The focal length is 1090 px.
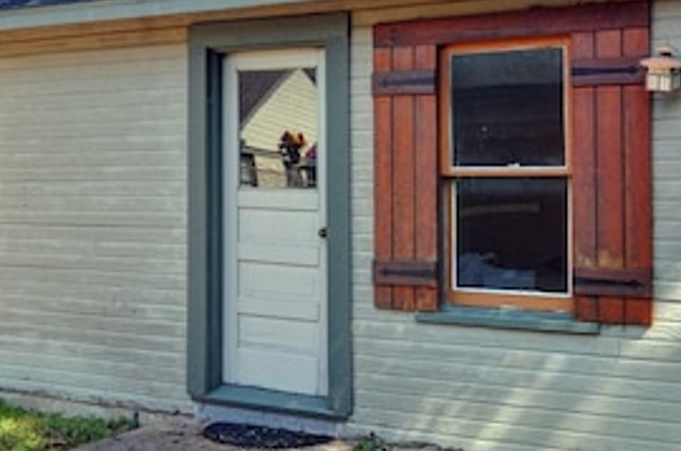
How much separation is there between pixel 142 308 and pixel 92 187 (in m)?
0.84

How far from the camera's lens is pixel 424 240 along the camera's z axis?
18.4 ft

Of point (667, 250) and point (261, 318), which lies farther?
point (261, 318)

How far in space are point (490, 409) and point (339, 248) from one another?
3.71 ft

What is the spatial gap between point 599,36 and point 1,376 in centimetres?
441

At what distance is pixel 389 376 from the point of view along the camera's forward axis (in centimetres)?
578

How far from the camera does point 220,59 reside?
630cm

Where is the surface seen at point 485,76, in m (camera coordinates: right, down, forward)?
(0.72, -0.75, 5.55)

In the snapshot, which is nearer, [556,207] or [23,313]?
[556,207]

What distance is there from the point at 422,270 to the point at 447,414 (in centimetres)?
73

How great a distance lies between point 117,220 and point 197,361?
3.40ft

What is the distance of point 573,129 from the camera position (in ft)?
17.3

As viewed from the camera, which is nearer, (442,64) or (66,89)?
(442,64)

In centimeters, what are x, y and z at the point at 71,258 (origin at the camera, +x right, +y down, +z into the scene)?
(-170, 21, 680)

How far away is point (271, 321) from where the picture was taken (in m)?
6.24

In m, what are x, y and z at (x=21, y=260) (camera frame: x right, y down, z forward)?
(-2.09, 0.23, 7.02)

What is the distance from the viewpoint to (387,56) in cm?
568

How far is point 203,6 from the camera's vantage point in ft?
19.0

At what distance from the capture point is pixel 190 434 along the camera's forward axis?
594cm

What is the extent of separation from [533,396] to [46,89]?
3578 mm

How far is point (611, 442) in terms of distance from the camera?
523cm
